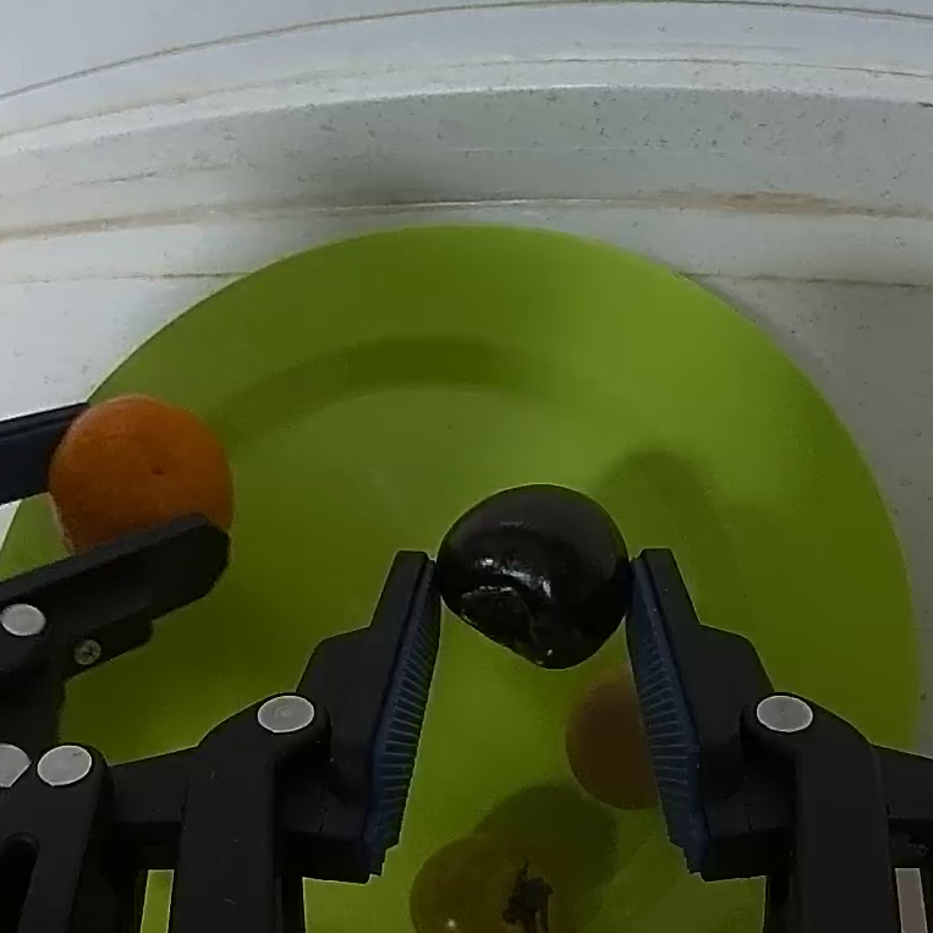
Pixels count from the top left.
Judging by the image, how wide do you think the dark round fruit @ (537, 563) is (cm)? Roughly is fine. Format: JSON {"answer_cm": 3}
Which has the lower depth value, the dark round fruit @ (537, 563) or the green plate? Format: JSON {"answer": "dark round fruit"}
